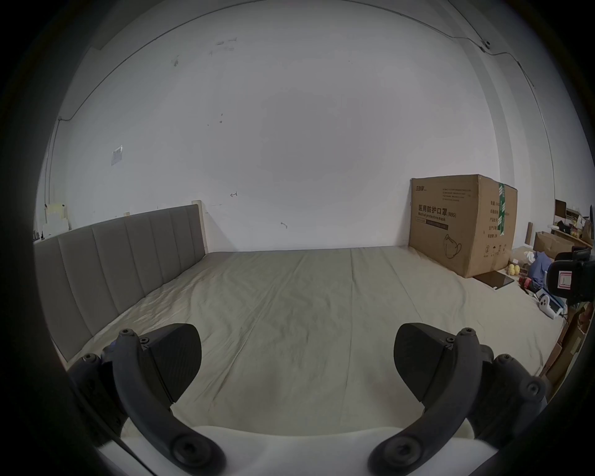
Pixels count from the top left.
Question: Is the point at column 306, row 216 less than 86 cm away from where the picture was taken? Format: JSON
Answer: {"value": false}

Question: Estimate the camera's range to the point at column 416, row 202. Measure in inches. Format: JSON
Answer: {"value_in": 40.6}

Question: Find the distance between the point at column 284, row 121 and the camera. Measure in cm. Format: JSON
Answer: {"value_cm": 98.6}

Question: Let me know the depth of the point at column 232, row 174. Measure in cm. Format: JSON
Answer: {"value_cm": 108.3}

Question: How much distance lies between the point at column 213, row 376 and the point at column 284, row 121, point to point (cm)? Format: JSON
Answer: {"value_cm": 128.7}

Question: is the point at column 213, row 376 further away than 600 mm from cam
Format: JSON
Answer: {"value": false}

